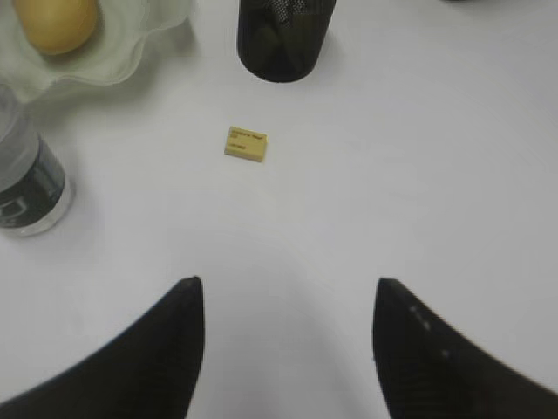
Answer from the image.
By how much, and which way, is the bottle off to the side of the gripper in centimeters? -> 15.1 to the left
Gripper-to-mango alignment offset, please. Measure in centimeters. -> 17.3 to the left and 8.0 up
Please estimate how far the pen holder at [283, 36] lies ahead of the gripper tips along its pointing axis. Measure in centimeters. -> 26.2
Checking: how far is the eraser from my camera right now in centimeters? -> 34.3
Should the jaws be shifted right to match up with the plate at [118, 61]? -> no
How far is the eraser laterally from where the fingertips are in centimeters? -> 3.0 to the left
